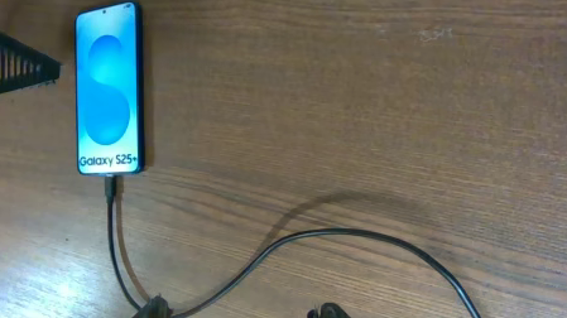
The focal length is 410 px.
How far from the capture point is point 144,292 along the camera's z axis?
364 millimetres

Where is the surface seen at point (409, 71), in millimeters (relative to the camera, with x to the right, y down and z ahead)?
(90, -63, 306)

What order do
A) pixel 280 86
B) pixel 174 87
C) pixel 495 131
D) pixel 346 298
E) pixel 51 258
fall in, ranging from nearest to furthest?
pixel 495 131 < pixel 346 298 < pixel 280 86 < pixel 174 87 < pixel 51 258

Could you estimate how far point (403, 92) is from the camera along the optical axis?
0.306m

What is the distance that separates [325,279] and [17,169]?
0.344 meters

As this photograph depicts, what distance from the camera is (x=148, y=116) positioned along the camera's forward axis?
37.0cm

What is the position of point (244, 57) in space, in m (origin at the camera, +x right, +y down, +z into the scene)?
(-0.033, -0.085, 0.344)

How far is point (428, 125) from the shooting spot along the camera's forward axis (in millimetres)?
301

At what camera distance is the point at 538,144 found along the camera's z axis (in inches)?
11.06

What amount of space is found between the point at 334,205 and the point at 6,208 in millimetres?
355

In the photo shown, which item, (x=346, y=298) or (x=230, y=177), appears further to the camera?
(x=230, y=177)

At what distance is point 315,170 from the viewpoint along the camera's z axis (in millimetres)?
323

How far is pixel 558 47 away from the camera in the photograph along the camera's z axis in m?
0.280

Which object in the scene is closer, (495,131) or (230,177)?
(495,131)

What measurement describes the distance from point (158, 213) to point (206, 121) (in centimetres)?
9.5

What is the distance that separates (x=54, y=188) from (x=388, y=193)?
1.064 ft

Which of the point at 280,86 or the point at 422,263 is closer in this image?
the point at 422,263

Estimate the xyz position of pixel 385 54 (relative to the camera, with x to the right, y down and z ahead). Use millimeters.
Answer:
(74, -76, 311)

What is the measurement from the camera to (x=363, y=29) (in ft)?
1.039

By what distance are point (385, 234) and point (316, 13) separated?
0.178m

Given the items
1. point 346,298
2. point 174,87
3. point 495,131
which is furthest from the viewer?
point 174,87

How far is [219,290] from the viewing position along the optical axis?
342 millimetres

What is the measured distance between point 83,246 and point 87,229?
0.018 m
